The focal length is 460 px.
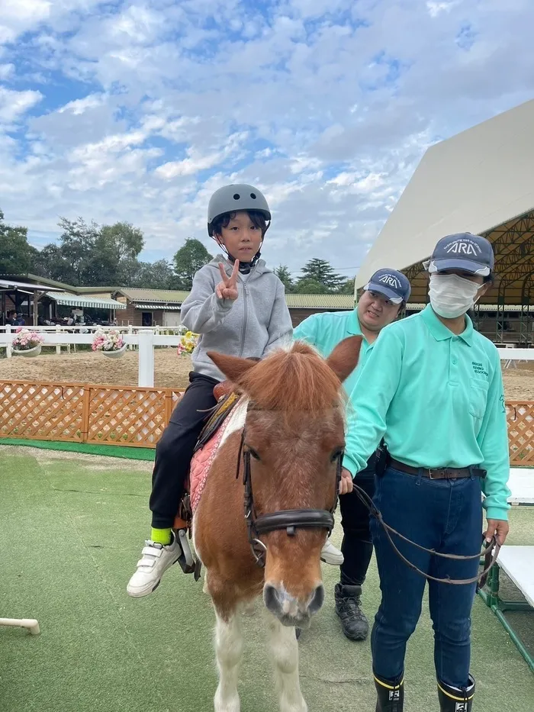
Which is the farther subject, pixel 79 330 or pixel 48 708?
pixel 79 330

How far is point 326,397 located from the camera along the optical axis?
164 cm

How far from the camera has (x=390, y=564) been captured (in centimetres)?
203

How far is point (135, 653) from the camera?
9.46ft

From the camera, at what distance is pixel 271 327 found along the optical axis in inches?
116

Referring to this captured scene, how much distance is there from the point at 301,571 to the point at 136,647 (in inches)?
83.4

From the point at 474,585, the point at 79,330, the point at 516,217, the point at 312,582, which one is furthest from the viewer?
the point at 79,330

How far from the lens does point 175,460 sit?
2.73 m

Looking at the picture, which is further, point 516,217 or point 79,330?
point 79,330

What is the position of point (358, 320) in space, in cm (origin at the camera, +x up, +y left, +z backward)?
(26, -67, -335)

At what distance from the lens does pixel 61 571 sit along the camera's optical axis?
152 inches

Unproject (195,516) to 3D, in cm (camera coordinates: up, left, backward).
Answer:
(-83, 37, -240)

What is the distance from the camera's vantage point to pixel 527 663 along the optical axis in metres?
2.88

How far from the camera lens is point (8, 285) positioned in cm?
2981

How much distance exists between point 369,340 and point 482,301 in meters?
38.0

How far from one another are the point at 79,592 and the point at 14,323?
2593 centimetres

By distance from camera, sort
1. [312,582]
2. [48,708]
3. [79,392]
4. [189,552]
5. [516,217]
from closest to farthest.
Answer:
[312,582], [48,708], [189,552], [79,392], [516,217]

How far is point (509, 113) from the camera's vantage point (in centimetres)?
1944

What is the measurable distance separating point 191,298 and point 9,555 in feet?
10.3

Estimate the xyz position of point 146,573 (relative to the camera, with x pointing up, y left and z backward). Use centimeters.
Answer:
(-131, 73, -276)

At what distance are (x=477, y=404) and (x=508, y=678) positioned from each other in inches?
76.2

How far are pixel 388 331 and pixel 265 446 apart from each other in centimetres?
85

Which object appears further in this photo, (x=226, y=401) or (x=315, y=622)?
(x=315, y=622)
